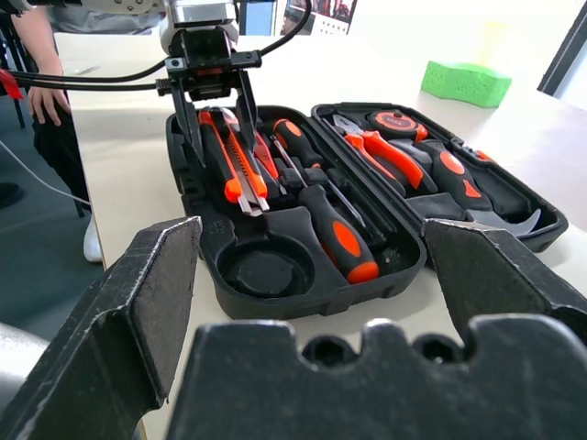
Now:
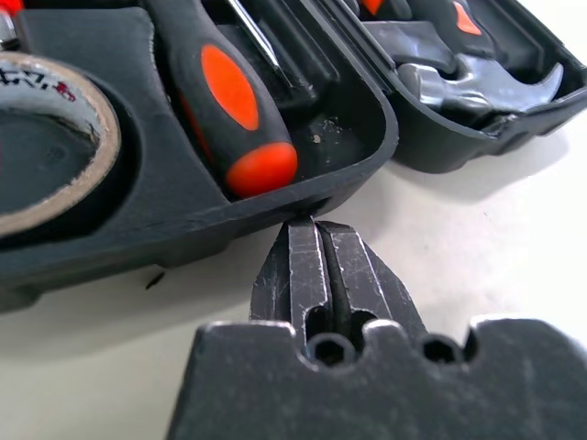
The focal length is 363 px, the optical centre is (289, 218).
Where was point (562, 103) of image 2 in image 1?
[544, 238]
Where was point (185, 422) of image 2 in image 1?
on the gripper
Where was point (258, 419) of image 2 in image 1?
on the gripper
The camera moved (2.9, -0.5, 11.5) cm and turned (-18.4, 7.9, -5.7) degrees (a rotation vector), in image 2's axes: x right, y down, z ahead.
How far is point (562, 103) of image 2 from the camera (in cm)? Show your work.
Match in image 1: (544, 238)
Lens distortion: small
Without the rotation = (544, 238) rotated by (18.4, -7.9, 5.7) degrees = (483, 144)
Disparity in x = 483 - 562 = -79 px
Pixels from centre = 483 - 289 = 194 px
Depth = (focal length * move right - pixels from centre * move ahead) / disparity = (363 * 2.9 - 194 * 11.5) / (-79) = (1052.7 - 2231) / (-79) = -1178.3 / (-79) = 14.9 cm
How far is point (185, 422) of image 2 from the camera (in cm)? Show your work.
Match in image 1: it moves with the camera, so can't triangulate
Estimated depth: about 4.1 cm
